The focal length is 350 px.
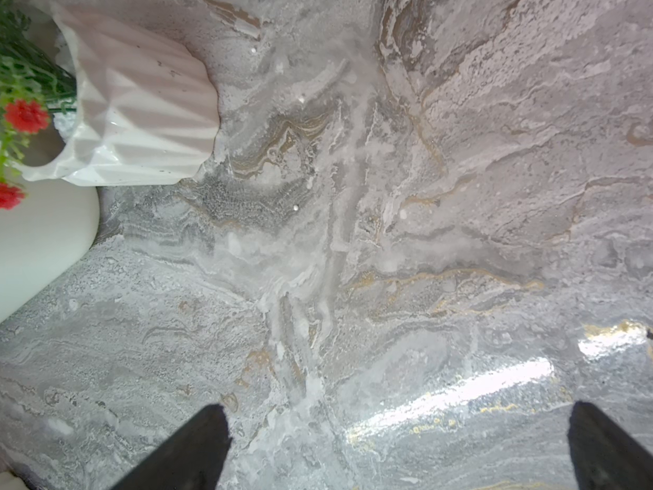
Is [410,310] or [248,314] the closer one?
[410,310]

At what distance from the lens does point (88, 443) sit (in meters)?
0.37

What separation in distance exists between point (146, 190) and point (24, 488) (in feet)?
1.07

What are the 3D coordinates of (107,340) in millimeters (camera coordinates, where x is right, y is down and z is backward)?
(-174, 72, -335)

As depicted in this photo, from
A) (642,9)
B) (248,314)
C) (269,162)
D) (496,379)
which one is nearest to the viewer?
(642,9)

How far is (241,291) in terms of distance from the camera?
0.26 m

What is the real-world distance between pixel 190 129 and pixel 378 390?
0.624 ft

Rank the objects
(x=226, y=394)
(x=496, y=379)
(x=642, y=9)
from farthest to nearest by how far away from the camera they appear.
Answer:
(x=226, y=394) > (x=496, y=379) > (x=642, y=9)

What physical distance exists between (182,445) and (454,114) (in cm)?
17.3

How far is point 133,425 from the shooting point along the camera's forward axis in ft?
1.10

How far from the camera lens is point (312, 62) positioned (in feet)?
0.70

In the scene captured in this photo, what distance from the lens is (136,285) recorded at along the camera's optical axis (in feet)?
1.02

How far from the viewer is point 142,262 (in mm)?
304

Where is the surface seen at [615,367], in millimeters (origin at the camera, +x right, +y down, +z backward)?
(148, 59, -160)

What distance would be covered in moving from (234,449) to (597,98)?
318 millimetres

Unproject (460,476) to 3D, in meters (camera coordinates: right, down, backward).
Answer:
(0.082, 0.130, -0.209)

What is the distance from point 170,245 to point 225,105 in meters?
0.11

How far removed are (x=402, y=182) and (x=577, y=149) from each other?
0.09 meters

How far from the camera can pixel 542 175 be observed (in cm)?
16.3

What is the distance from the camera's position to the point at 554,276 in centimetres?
16.8

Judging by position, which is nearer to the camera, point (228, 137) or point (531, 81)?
point (531, 81)

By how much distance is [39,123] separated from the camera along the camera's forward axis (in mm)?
132

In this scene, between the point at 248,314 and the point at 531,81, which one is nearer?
the point at 531,81
